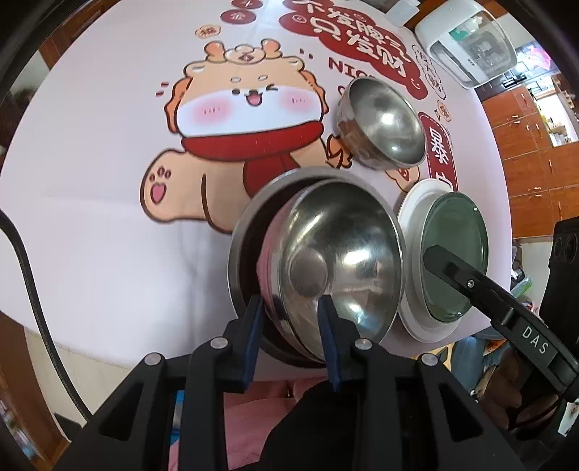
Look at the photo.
Q: How much distance separates the camera from pixel [449, 316] (mm)?
A: 225 mm.
Q: Need depth of pixel [371, 196] from the camera. In mm, please.
A: 148 mm.
Q: depth of pixel [449, 162]
In mm, please.
A: 303 mm.
Q: Please compare pixel [239, 258] and pixel [161, 206] and say which is nearer to the camera.
A: Pixel [239, 258].
Q: Pixel [308, 115] and pixel [355, 132]: which of them is farther from the lens?
A: Pixel [308, 115].
Q: what's the real distance pixel [449, 162] to pixel [239, 258]
In mm, please.
A: 395 mm.
Q: What is the direct line distance between pixel [355, 132] and pixel [371, 196] (mm)?
A: 73 mm.
